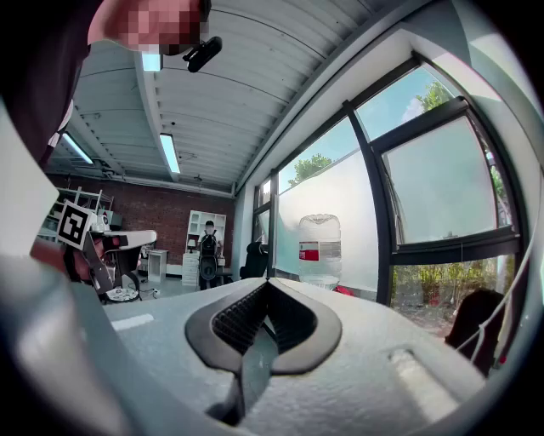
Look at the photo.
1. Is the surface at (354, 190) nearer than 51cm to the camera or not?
nope
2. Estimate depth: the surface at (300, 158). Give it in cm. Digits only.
178.4
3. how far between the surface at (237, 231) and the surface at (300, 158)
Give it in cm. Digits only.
228.7
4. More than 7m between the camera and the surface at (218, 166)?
nope
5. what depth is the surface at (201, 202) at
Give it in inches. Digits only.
136.4
